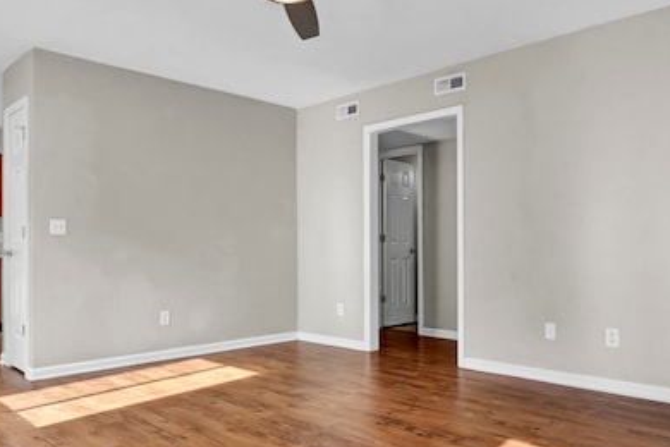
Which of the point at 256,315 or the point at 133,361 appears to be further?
the point at 256,315

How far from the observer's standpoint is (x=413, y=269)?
299 inches

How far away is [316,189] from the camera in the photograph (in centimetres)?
611

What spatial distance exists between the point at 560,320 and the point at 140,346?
11.6 ft

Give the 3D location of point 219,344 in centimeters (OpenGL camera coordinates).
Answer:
(-118, -123, -542)

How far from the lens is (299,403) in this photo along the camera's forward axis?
360 cm

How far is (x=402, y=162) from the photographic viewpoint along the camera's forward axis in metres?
7.53

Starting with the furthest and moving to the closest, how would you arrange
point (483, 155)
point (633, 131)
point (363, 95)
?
point (363, 95) > point (483, 155) > point (633, 131)

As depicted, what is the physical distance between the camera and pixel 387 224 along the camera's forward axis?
7123 mm

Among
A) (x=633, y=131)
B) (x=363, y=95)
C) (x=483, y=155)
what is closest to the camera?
(x=633, y=131)

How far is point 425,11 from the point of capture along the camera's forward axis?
3.78 meters

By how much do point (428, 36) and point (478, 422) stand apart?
276 centimetres

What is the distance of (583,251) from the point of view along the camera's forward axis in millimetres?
4108

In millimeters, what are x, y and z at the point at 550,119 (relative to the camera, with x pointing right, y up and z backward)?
(1629, 780, -4309)

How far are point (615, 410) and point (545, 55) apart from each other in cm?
260

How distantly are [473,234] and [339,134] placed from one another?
1943mm

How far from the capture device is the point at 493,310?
179 inches

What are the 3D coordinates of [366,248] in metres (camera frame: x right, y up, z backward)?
(0.31, -0.26, -5.61)

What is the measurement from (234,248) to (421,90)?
241 centimetres

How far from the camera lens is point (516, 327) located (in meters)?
4.41

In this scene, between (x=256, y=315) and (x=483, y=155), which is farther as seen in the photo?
(x=256, y=315)

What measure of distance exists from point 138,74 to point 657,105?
413 cm
